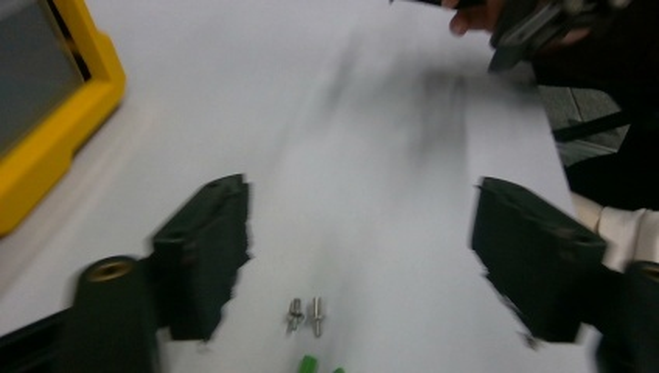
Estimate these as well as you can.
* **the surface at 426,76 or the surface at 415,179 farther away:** the surface at 426,76
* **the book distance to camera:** no book in this image
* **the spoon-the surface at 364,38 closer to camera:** can't see any spoon
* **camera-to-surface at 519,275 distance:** 7.9 cm
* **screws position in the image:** 317,316
